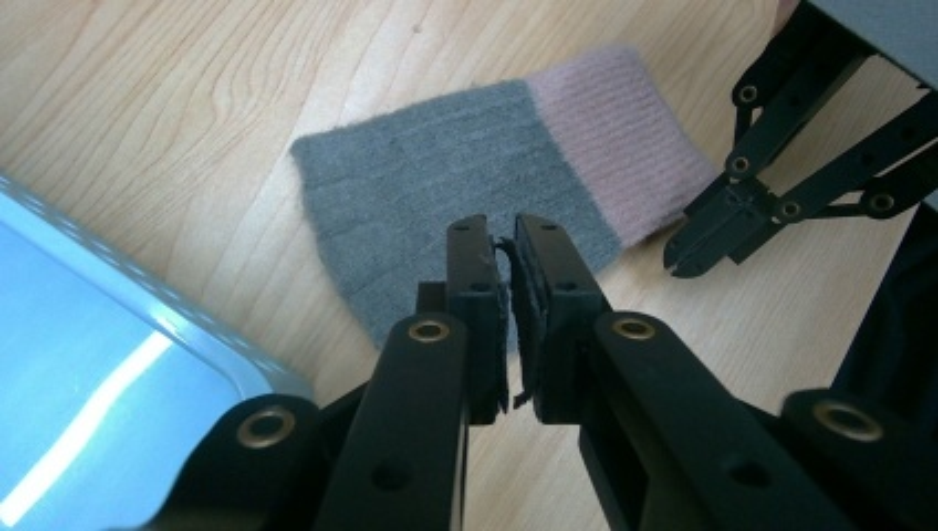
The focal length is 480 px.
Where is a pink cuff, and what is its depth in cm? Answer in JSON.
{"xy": [622, 144], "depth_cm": 20.6}
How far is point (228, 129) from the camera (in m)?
0.200
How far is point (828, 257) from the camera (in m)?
0.210
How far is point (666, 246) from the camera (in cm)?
18.7
